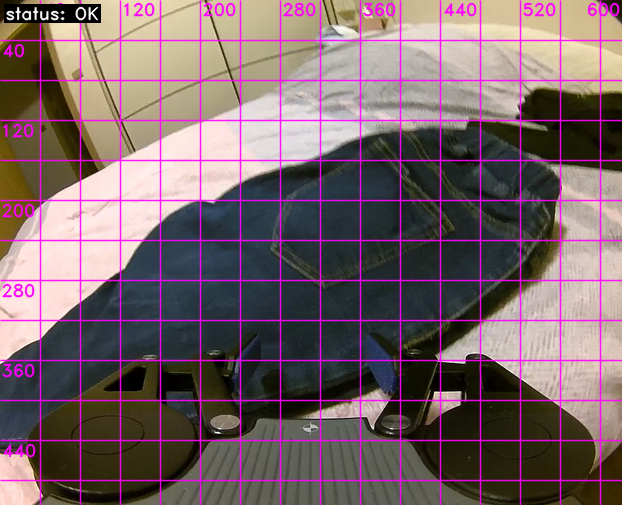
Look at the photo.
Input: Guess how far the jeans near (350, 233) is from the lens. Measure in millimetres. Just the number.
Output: 234
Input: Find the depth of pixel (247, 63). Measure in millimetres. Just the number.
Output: 1725
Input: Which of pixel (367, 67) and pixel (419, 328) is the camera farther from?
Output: pixel (367, 67)
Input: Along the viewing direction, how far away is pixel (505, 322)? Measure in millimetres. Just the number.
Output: 157
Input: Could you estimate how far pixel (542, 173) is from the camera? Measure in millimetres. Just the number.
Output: 177
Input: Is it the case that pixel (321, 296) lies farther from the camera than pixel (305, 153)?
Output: No.
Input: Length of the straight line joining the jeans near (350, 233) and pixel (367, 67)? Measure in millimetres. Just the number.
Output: 707
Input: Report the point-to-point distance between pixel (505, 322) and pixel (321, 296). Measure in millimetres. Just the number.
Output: 131
